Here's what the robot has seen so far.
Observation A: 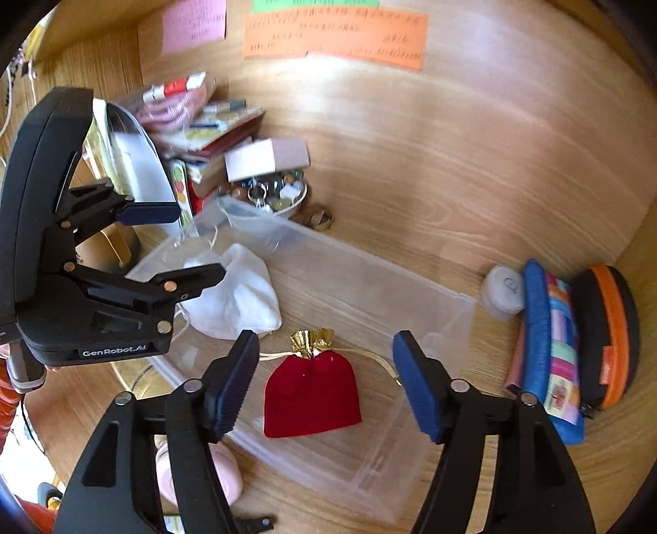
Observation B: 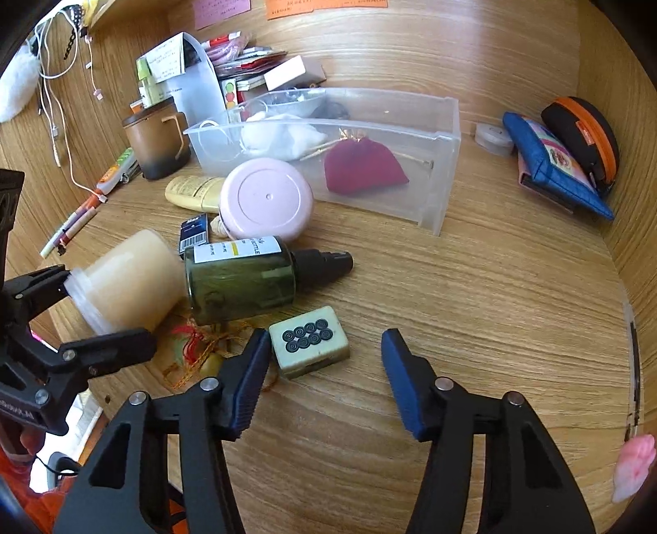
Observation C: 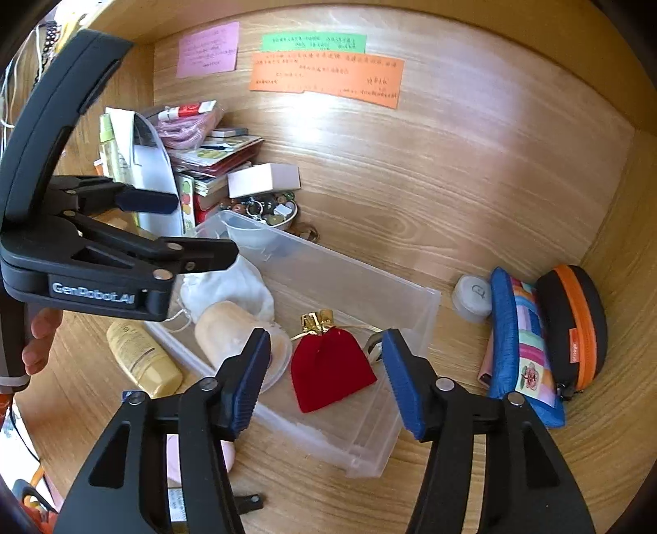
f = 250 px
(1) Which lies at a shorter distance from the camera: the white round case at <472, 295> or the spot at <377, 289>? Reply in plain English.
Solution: The nearer one is the spot at <377, 289>.
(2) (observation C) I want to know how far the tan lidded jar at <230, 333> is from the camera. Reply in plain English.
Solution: It's 0.175 meters away.
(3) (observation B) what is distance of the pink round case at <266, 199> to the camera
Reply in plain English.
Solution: It's about 0.148 meters away.
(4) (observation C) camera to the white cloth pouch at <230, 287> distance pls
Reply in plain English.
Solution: Somewhere near 0.237 meters.
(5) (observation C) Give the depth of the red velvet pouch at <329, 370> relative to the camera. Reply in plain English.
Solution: It's roughly 0.209 meters from the lens.
